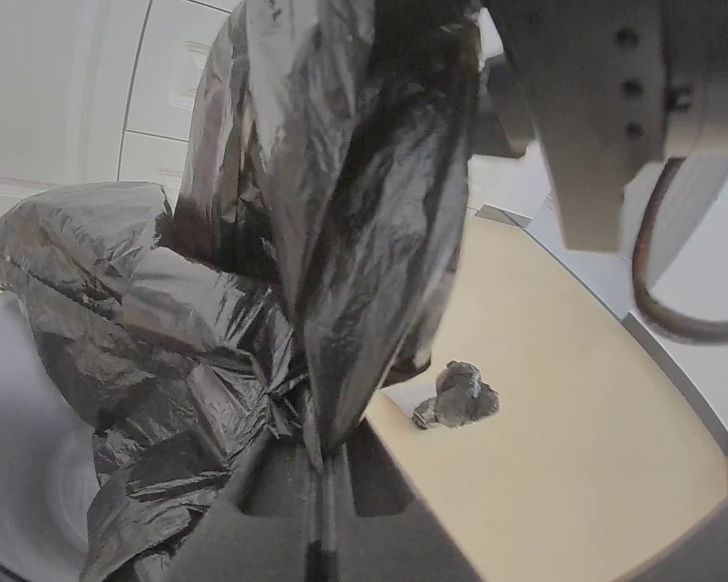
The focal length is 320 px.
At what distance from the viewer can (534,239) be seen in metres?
2.268

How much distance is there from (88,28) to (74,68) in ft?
0.173

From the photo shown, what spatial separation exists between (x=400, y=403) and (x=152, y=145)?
1.865ft

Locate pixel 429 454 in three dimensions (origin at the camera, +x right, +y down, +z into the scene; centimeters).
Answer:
(11.5, 28.1, 53.1)

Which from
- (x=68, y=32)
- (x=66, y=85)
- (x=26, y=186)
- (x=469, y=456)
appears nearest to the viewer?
(x=68, y=32)

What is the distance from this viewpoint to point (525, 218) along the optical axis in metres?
2.269

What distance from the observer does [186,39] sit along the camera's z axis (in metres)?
0.265

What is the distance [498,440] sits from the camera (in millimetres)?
629

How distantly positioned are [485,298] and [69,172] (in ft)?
3.781

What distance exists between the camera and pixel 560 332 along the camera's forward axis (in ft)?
3.960

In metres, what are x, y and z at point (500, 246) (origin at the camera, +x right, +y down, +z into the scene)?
(0.740, -0.220, 1.668)

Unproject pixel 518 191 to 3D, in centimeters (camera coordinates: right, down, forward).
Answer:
(104.0, -61.9, 196.5)

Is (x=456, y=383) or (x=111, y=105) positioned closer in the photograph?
(x=111, y=105)

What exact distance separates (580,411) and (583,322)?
75.3 centimetres

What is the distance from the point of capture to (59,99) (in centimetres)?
23.4

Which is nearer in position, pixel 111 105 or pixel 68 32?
pixel 68 32

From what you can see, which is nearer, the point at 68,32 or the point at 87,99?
the point at 68,32

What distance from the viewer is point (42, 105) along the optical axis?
0.741 feet

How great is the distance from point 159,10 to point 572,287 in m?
2.207

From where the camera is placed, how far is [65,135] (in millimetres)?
269

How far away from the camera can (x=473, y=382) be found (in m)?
0.468

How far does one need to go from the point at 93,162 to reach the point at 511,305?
49.49 inches

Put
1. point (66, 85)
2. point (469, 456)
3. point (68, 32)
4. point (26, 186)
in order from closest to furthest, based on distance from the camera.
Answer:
point (68, 32) < point (66, 85) < point (26, 186) < point (469, 456)
